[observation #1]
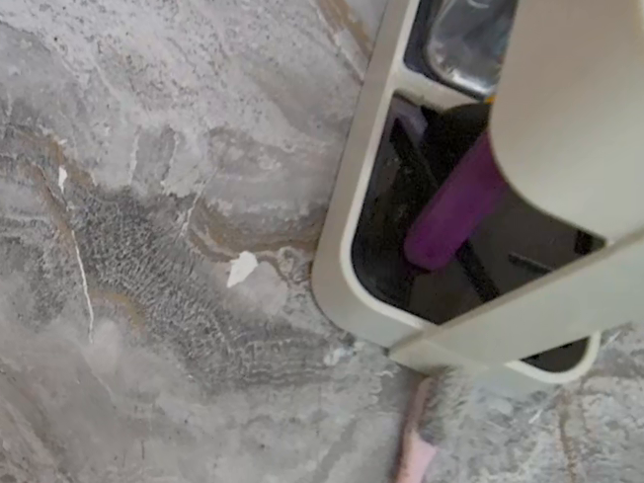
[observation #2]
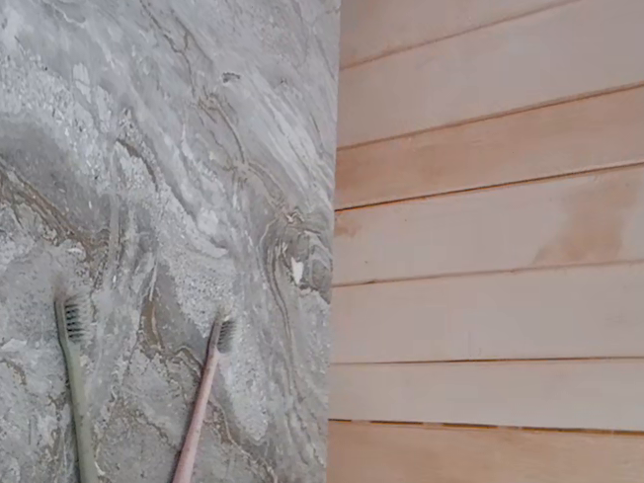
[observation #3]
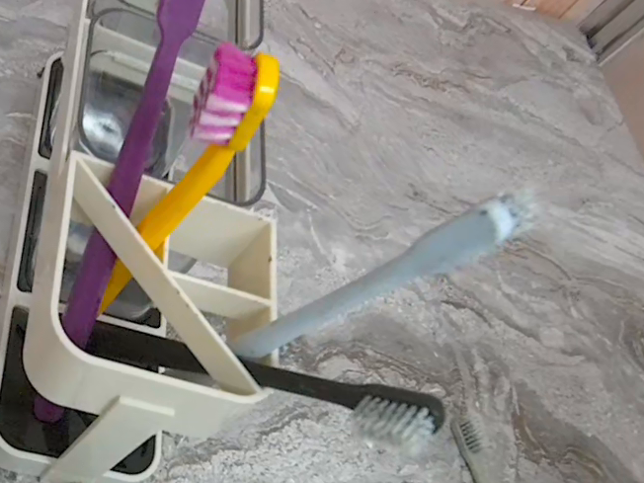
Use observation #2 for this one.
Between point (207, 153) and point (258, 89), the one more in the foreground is point (207, 153).
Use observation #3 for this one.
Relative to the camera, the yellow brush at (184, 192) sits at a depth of 19.7 cm.
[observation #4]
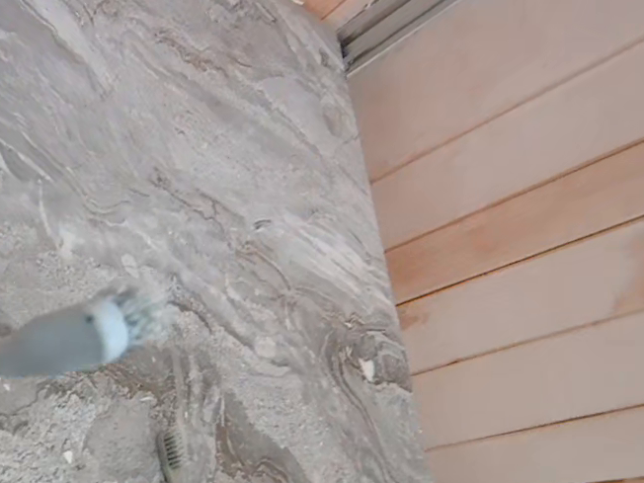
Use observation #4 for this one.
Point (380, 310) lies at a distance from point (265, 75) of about 20.4 cm.
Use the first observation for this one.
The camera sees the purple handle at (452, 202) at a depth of 20.9 cm.
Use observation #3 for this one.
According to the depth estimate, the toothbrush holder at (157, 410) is 20.6 cm from the camera.
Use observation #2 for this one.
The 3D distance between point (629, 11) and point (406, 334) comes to 26.1 cm.
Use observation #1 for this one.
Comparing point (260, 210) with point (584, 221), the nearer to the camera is point (584, 221).
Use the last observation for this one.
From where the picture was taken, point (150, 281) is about 38.9 cm away.
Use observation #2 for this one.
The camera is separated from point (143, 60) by 36.4 cm.
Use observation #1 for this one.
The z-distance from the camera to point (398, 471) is 20.8 cm.
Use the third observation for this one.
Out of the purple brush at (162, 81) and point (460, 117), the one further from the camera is point (460, 117).
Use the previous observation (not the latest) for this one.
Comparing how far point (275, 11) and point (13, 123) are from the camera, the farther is point (275, 11).
